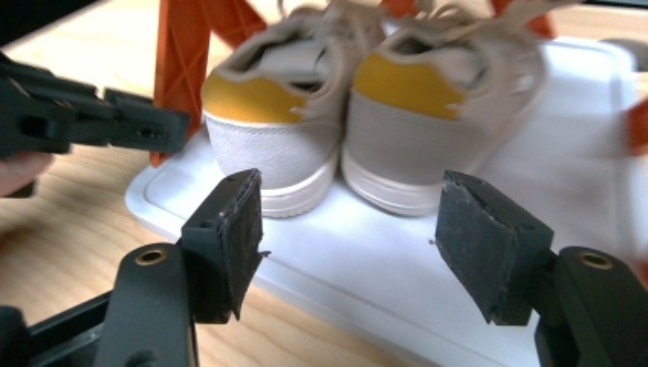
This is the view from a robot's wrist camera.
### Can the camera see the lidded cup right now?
No.

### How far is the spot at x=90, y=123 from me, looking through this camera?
140 mm.

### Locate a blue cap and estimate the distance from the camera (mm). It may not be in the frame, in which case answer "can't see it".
can't see it

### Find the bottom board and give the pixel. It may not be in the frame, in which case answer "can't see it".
x=382, y=259

